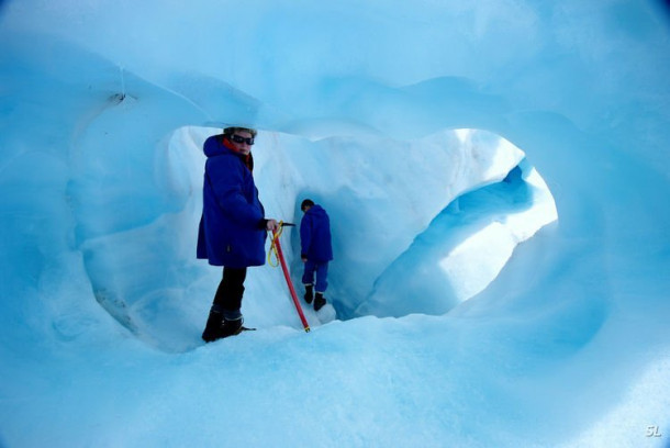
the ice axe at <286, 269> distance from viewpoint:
460.0 centimeters.
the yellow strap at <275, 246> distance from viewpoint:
479.3 centimeters.
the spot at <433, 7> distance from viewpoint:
290.9 centimeters.
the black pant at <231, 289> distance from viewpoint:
379.9 centimeters.
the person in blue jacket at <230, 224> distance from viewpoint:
366.2 centimeters.
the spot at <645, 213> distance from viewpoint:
280.7 centimeters.
